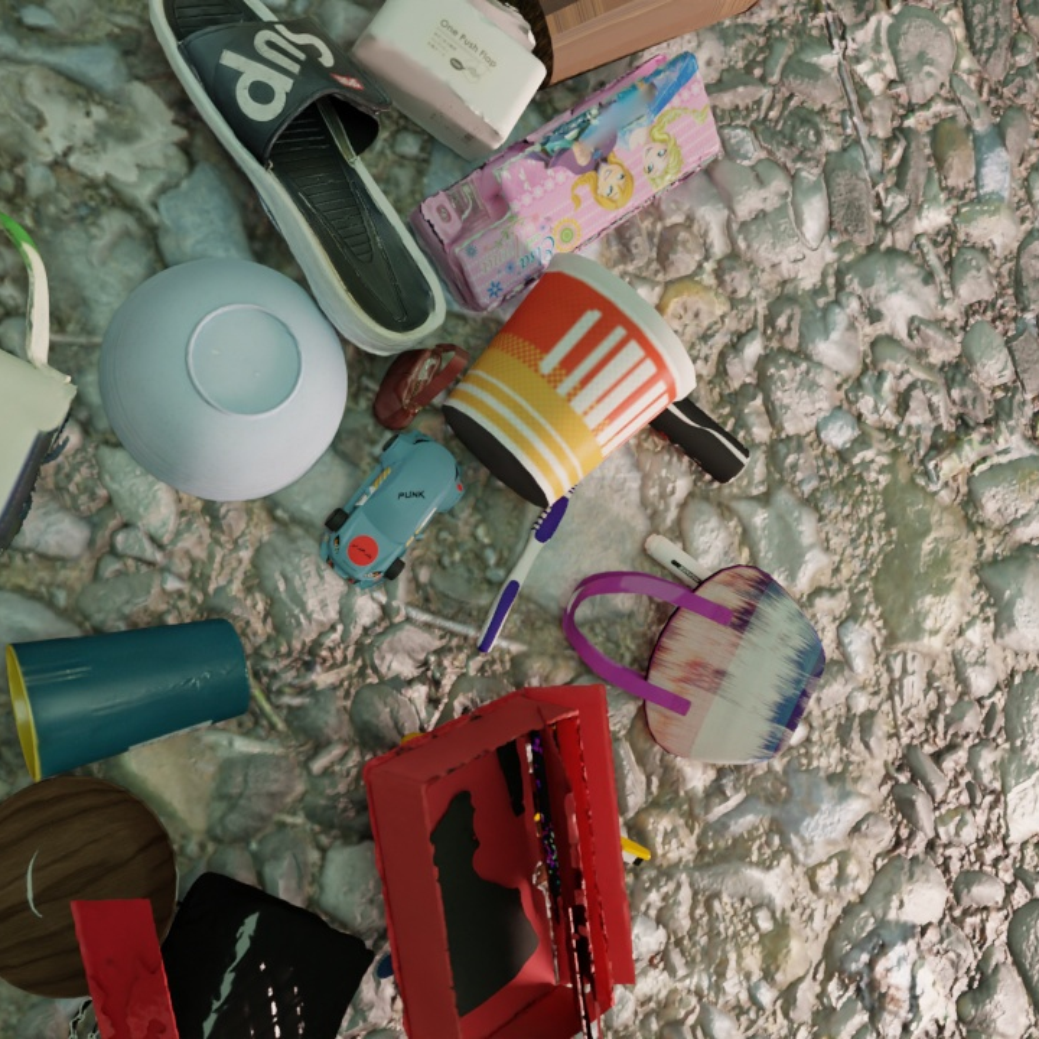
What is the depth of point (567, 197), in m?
0.855
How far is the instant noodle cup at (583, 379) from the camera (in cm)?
84.4
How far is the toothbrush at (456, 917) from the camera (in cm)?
84.8
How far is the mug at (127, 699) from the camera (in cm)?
75.3
